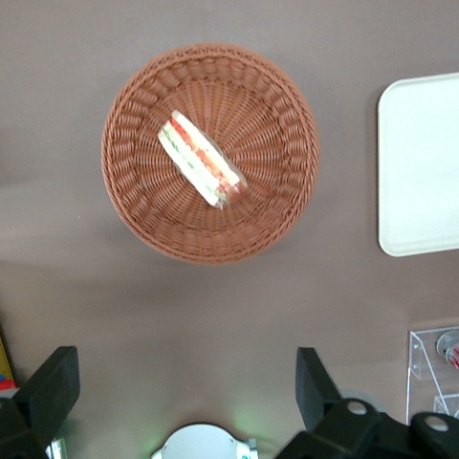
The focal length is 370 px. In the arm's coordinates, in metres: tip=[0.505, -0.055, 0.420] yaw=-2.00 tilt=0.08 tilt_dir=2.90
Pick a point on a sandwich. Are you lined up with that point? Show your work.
Sandwich: at (201, 160)
Going straight down, the gripper lands at: (203, 203)
Offset right in the image ≈ 0.000 m
Offset up in the image ≈ 0.067 m
Image right, in the arm's axes = (cos(yaw), sin(yaw)) = (cos(-2.00), sin(-2.00)) = (-0.416, -0.909)
Image up, in the arm's axes = (-sin(yaw), cos(yaw)) = (0.909, -0.416)
Move = offset right * image right + offset up * image up = 0.000 * (-0.416, -0.909) + 0.067 * (0.909, -0.416) = (0.061, -0.028) m
Target = tip + move = (0.505, -0.055) + (0.061, -0.028) = (0.566, -0.083) m
Length of the move = sqrt(0.061^2 + (-0.028)^2) = 0.067 m
Lined up (within 0.02 m)? 0.067 >= 0.02, so no
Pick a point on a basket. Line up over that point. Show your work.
Basket: at (135, 205)
Going straight down, the gripper lands at: (203, 203)
Offset right in the image ≈ -0.097 m
Offset up in the image ≈ 0.002 m
Image right, in the arm's axes = (cos(yaw), sin(yaw)) = (cos(-2.00), sin(-2.00)) = (-0.416, -0.909)
Image up, in the arm's axes = (-sin(yaw), cos(yaw)) = (0.909, -0.416)
Move = offset right * image right + offset up * image up = -0.097 * (-0.416, -0.909) + 0.002 * (0.909, -0.416) = (0.042, 0.087) m
Target = tip + move = (0.505, -0.055) + (0.042, 0.087) = (0.547, 0.032) m
Length of the move = sqrt(0.042^2 + 0.087^2) = 0.097 m
Lined up before the move (within 0.02 m)? 0.097 >= 0.02, so no
